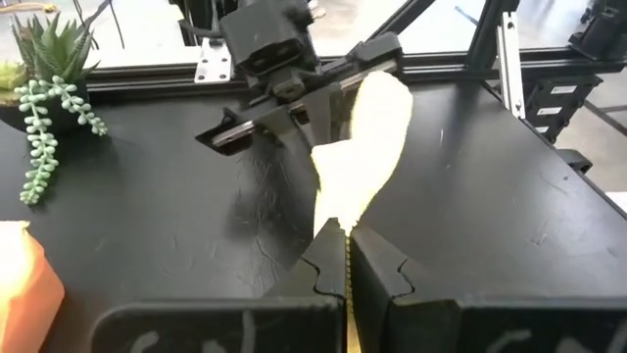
(1) What's the depth to point (424, 236), in m? Round it. Answer in a sentence.
Solution: It's 0.30 m away.
(2) Check which of point (116, 227) and point (246, 97) is farther from the camera. Answer in a sentence.
Solution: It's point (246, 97).
(3) I want to know how far point (53, 76) is from the camera. Answer in m. Round it. Tell me briefly.
Solution: Maybe 0.35 m.
(4) Depth reading at point (179, 273), in m? Round it. Answer in a sentence.
Solution: I'd say 0.27 m.
(5) ok so point (399, 19) and point (269, 215), which one is further away from the camera in this shot
Tell me briefly.
Solution: Point (399, 19), I'd say.
